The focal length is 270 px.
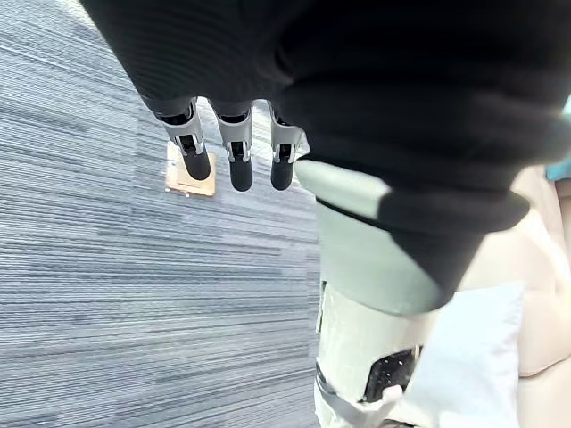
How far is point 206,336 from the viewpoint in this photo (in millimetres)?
543

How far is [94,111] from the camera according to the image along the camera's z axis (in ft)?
1.593

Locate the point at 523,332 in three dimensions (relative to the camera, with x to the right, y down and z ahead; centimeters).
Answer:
(54.0, 25.7, 62.8)

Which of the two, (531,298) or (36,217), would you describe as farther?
(531,298)

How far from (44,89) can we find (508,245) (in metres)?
1.036

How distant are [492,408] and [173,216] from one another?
76.7cm

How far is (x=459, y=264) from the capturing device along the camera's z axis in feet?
0.218

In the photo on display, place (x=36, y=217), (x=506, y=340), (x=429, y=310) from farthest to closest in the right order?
(x=506, y=340) > (x=36, y=217) > (x=429, y=310)

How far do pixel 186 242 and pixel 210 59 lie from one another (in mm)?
531

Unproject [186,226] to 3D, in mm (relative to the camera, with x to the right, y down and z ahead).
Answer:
(-219, 9, 555)

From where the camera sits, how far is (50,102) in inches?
17.68

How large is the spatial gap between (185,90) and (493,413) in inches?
30.76

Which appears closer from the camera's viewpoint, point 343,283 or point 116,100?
point 343,283

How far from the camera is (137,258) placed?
49.4cm

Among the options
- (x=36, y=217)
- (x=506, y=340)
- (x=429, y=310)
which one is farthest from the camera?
(x=506, y=340)

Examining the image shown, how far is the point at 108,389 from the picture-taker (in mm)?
436

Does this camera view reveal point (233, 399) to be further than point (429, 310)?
Yes

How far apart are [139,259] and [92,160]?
0.192 m

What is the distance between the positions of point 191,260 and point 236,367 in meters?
0.246

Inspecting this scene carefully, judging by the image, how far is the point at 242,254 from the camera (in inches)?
24.32

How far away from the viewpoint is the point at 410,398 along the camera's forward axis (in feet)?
2.168

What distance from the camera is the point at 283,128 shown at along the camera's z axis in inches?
5.37

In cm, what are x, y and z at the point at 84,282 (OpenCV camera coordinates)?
(-34.4, 9.8, 44.4)
